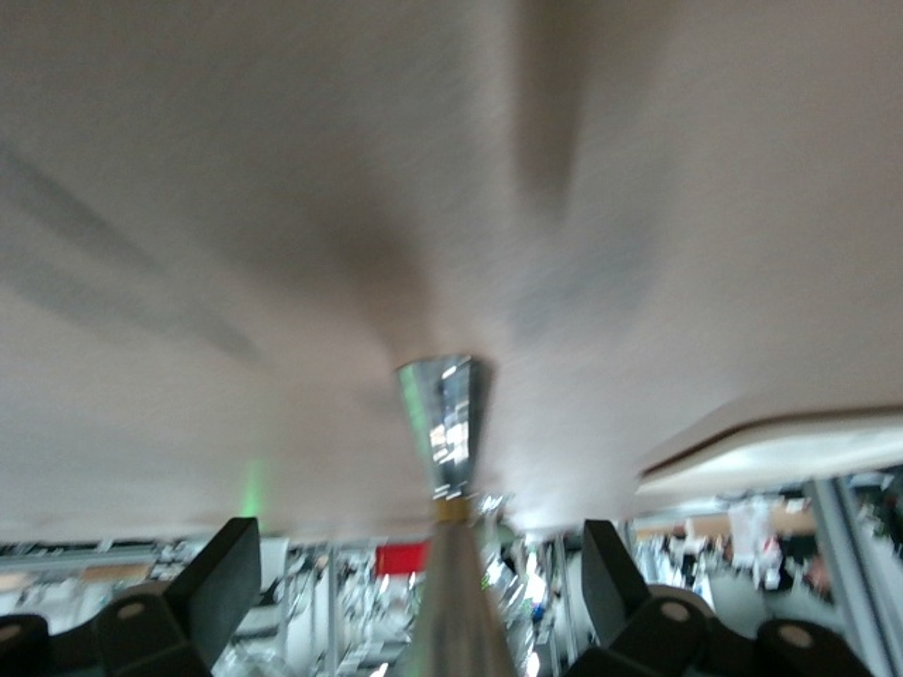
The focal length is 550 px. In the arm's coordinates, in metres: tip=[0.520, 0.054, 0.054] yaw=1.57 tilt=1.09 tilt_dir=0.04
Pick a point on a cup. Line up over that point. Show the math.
Cup: pixel (449, 425)
Where the gripper would land: (409, 351)
Error right in the picture ≈ 0.012 m
Error up in the picture ≈ -0.024 m
Picture right, in the arm's axes = (cos(yaw), sin(yaw)) = (cos(1.57), sin(1.57)) = (0.001, 1.000)
Picture up, in the arm's axes = (-sin(yaw), cos(yaw)) = (-1.000, 0.001)
Move = error right × picture right + error up × picture up = 0.012 × (0.001, 1.000) + (-0.024) × (-1.000, 0.001) = (0.024, 0.012) m
Target = tip + move = (0.520, 0.054) + (0.024, 0.012) = (0.544, 0.066) m
Distance to move = √(0.024² + 0.012²) = 0.027 m
Lined up to begin with (within 0.02 m)? 0.027 ≥ 0.02, so no
